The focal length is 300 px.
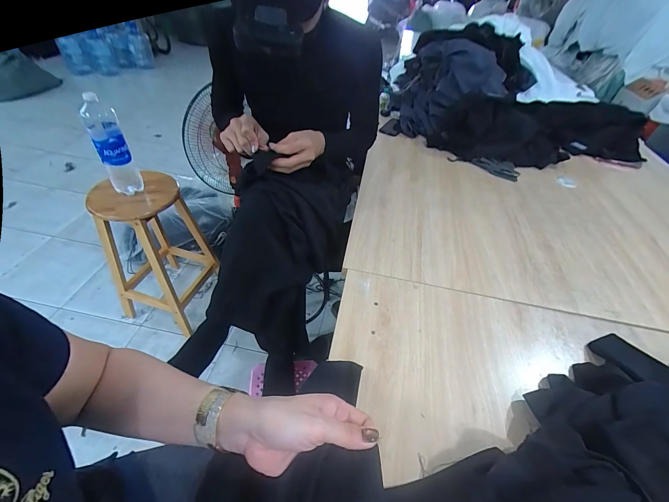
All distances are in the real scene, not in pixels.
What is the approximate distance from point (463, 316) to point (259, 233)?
18.87 inches

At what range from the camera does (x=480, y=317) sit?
0.60 metres

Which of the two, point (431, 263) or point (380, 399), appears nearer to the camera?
point (380, 399)

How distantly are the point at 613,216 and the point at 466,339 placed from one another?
74.4 cm

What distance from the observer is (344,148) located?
115.9cm

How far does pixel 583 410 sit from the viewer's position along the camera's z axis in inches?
16.93

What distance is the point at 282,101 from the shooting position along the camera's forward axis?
0.79 meters

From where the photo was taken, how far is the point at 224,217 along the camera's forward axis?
1.61 m

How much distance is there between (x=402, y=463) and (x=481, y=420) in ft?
0.48

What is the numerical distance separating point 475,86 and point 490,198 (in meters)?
0.44

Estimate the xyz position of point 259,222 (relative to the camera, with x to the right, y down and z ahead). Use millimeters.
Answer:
(-173, -65, 696)

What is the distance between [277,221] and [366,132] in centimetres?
61.4

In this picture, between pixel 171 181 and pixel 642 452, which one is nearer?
pixel 642 452

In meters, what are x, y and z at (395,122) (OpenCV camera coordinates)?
(0.252, -0.534, 1.256)

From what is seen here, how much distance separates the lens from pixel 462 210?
0.86m

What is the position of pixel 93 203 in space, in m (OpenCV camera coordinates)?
(-0.776, -0.152, 0.972)

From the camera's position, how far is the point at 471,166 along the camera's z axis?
103.0 cm

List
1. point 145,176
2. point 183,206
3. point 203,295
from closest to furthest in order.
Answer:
point 145,176
point 183,206
point 203,295

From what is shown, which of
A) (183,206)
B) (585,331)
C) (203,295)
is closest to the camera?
(585,331)

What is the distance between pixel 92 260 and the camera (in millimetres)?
1503

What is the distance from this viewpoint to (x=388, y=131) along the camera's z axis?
1245 millimetres

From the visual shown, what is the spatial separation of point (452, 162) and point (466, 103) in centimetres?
19.3

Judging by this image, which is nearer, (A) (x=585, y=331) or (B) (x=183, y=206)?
(A) (x=585, y=331)
